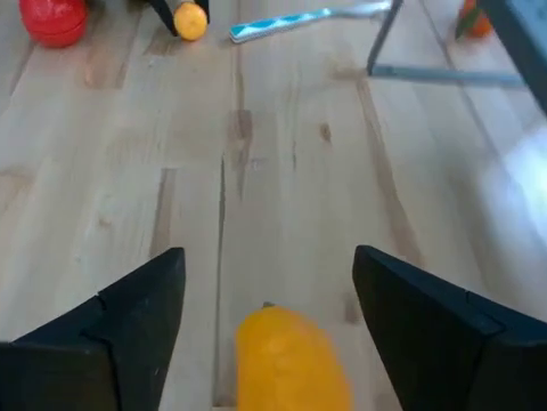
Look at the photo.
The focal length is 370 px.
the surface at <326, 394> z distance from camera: 6.4 inches
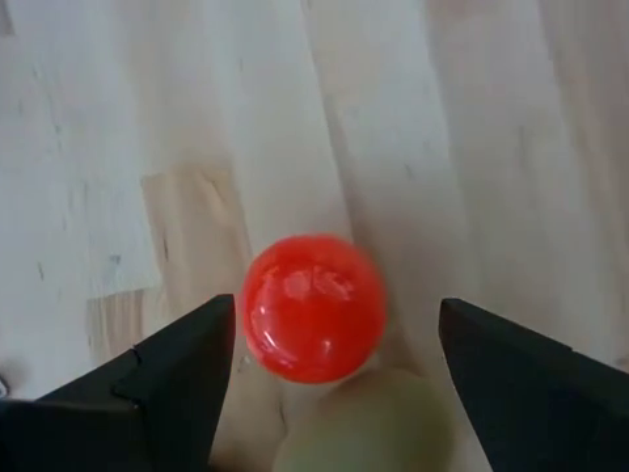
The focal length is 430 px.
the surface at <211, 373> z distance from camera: 3.4 inches
